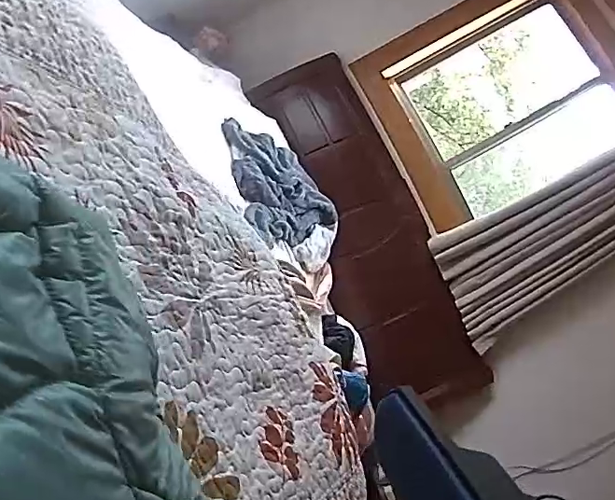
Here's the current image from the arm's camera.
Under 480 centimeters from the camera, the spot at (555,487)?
yes
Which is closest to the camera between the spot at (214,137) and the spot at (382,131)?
spot at (214,137)
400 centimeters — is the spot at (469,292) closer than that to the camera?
yes
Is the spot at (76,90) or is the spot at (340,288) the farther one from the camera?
spot at (340,288)
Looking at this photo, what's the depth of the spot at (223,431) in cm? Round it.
48
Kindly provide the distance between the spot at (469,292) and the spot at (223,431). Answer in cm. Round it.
229
